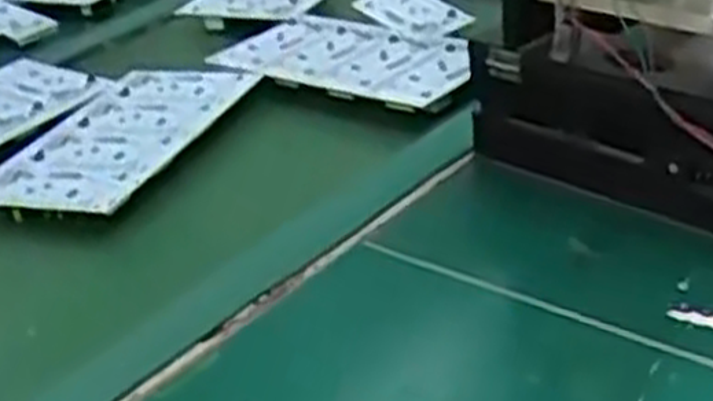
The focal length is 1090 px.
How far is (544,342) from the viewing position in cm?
55.6

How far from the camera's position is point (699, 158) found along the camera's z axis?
603 millimetres

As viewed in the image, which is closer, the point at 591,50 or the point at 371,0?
the point at 591,50

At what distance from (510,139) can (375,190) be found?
10.4cm

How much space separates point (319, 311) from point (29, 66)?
0.422 metres

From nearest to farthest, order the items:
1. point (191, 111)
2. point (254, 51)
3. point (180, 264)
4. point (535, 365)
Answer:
1. point (535, 365)
2. point (180, 264)
3. point (191, 111)
4. point (254, 51)

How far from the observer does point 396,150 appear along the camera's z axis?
2.524 feet

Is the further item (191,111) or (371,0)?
(371,0)

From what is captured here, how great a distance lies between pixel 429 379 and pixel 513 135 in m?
0.210

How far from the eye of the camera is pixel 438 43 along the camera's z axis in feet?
2.789

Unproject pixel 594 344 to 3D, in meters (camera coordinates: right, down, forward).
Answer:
(0.119, 0.072, 0.550)

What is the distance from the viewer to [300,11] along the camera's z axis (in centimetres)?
91.7

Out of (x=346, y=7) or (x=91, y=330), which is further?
(x=346, y=7)

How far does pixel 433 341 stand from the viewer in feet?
1.802

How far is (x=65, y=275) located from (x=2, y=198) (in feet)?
0.212

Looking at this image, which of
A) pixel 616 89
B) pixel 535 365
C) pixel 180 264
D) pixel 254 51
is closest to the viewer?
pixel 535 365

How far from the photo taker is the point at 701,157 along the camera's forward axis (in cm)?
60.3

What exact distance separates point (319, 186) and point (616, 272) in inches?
9.51

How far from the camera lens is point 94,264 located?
0.685m

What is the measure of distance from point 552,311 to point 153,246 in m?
0.268

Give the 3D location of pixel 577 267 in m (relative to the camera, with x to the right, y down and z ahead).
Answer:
(0.121, 0.036, 0.600)

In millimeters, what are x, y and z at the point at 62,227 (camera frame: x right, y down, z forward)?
(-186, 17, 688)

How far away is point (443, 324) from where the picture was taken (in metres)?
0.561
